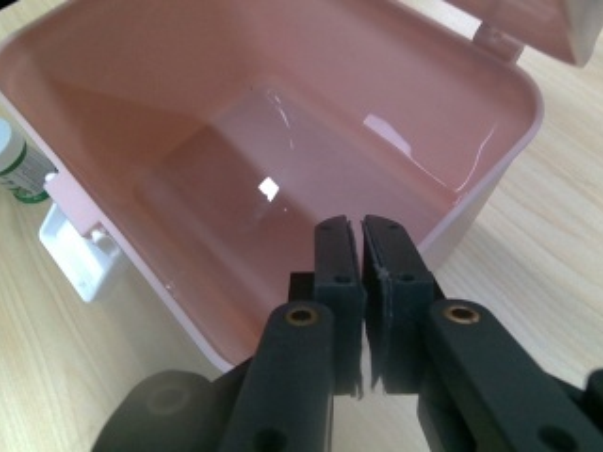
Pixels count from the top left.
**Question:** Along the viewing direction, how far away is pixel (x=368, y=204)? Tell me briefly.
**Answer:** Pixel (x=368, y=204) lies at roughly 28 cm from the camera.

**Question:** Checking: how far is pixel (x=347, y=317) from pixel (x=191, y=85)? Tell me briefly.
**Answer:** Between pixel (x=347, y=317) and pixel (x=191, y=85), the distance is 26 cm.

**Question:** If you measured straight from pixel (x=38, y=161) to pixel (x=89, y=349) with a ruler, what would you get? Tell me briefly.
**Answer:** Taking depth into account, pixel (x=38, y=161) and pixel (x=89, y=349) are 15 cm apart.

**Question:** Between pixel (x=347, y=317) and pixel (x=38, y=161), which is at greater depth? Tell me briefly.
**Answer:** Of pixel (x=347, y=317) and pixel (x=38, y=161), the one sitting further away is pixel (x=38, y=161).

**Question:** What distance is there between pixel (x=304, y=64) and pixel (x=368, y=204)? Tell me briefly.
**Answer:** A straight line from pixel (x=304, y=64) to pixel (x=368, y=204) would be 11 cm long.

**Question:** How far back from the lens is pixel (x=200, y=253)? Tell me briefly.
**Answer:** From the lens, pixel (x=200, y=253) is about 28 cm away.

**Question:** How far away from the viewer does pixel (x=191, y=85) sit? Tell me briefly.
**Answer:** In this image, the depth of pixel (x=191, y=85) is roughly 29 cm.

